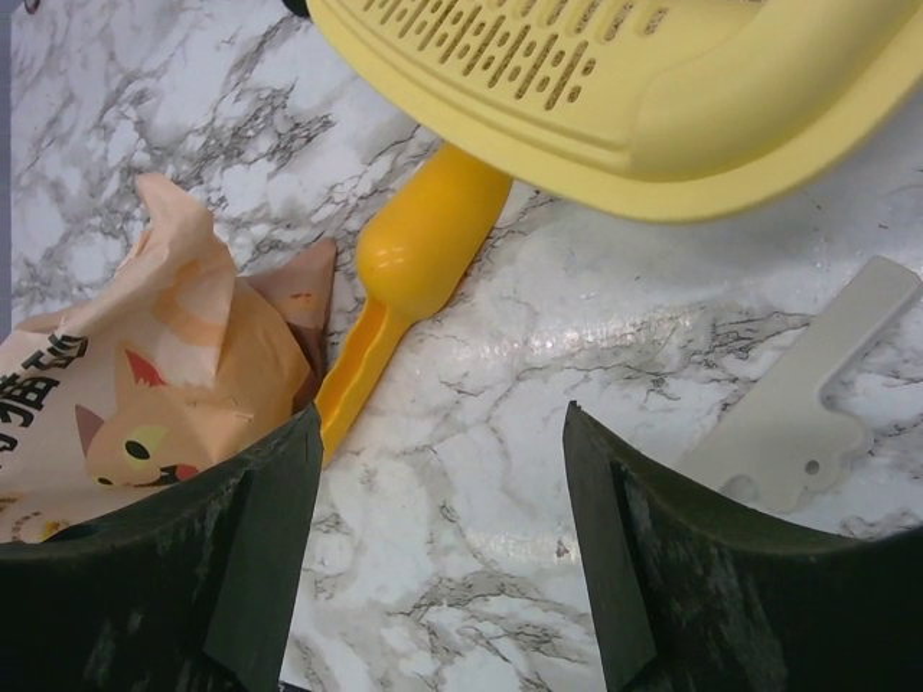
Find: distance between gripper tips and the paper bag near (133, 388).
Approx. 8.6 in.

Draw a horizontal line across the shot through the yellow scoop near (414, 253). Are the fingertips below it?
Yes.

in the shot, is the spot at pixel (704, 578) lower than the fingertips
Yes.

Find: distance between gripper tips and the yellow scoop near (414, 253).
Approx. 6.2 in.

